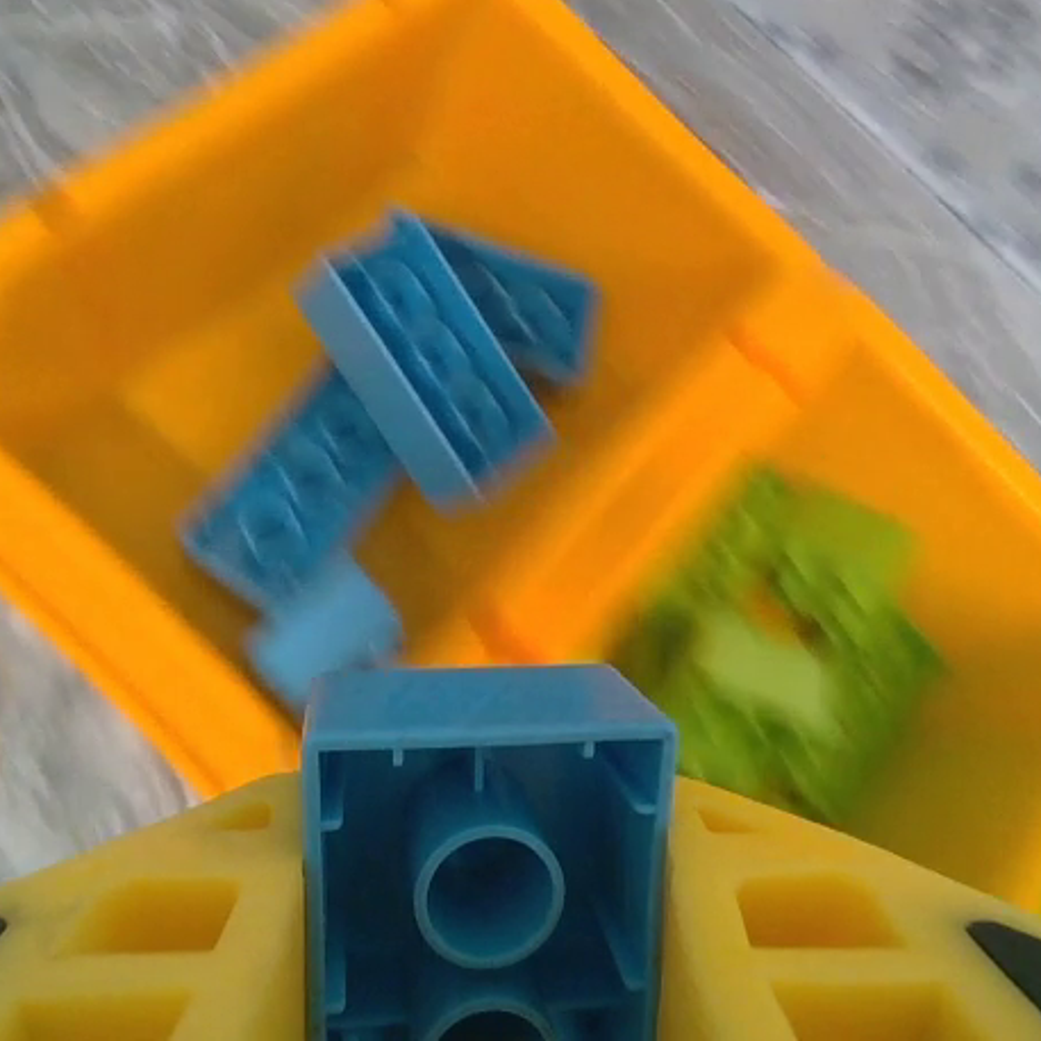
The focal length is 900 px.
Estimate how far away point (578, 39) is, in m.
0.208
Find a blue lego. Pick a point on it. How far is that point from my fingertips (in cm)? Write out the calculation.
Where the fingertips would meet: at (480, 832), depth: about 9.3 cm
Blue lego: at (489, 803), depth: about 7.5 cm
Ahead = object depth - fingertip depth = 7.5 - 9.3 = -1.8 cm
Right of the fingertips: about 0.1 cm
Down from the fingertips: about -0.9 cm
Straight-line distance = sqrt(ahead^2 + right^2 + down^2) = sqrt((-1.8)^2 + 0.1^2 + (-0.9)^2) = 2.0 cm
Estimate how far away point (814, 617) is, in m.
0.244
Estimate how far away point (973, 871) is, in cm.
19.1
